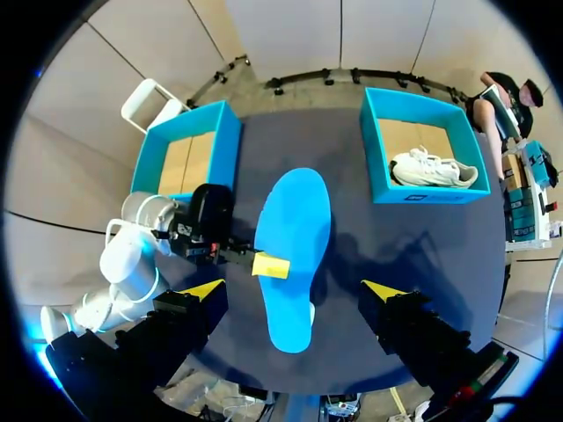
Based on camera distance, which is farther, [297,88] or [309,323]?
[297,88]

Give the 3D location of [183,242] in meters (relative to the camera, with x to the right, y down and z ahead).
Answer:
(-0.148, 0.035, 0.216)

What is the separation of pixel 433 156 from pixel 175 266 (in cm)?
88.1

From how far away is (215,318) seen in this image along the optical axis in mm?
84

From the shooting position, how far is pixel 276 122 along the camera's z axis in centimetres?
56.5

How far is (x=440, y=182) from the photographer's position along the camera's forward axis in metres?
0.380

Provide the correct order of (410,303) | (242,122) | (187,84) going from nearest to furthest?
(410,303), (242,122), (187,84)

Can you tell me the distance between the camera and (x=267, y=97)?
4.962 ft

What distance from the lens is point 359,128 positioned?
52.2 cm

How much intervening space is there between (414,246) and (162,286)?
63.0 centimetres

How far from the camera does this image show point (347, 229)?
48.2cm

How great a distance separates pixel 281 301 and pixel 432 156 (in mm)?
504

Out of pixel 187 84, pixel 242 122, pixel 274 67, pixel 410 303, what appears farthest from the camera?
pixel 187 84

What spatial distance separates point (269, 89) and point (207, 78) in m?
0.861

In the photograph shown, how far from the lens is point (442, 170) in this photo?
0.364 m

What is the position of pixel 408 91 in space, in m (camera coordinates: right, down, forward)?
(1.203, -1.305, 1.333)

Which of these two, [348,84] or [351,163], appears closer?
[351,163]

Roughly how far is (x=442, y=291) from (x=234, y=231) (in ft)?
2.229

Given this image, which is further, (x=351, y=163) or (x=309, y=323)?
(x=351, y=163)

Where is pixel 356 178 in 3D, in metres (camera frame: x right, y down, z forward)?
(0.179, -0.106, 0.499)

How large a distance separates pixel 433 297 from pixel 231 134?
0.804 meters

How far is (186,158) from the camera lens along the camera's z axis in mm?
592

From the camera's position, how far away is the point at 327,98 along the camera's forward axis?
142.7 cm
